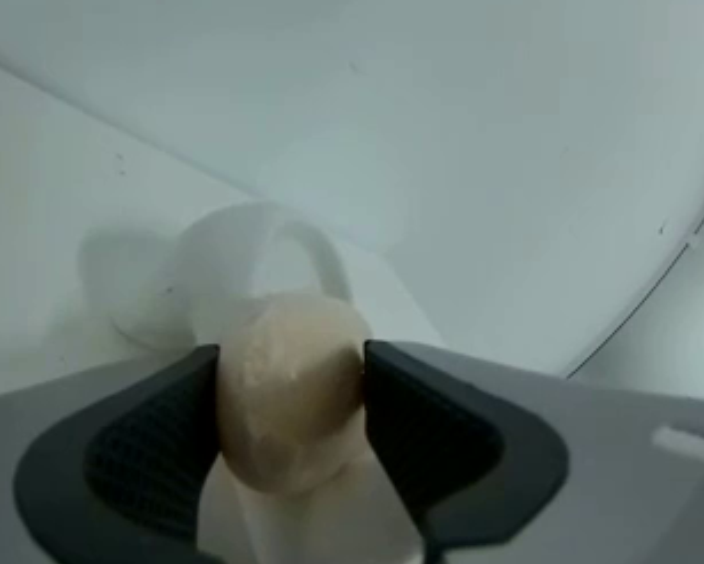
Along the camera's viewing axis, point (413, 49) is 29.3 cm out.
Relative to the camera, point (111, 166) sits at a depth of 21.3 cm.
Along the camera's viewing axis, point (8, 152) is 14.5 cm out.
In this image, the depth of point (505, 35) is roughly 32.1 cm.
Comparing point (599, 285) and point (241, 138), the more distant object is point (599, 285).
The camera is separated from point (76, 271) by 16.0 cm.
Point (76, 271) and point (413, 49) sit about 34.4 cm from each other.
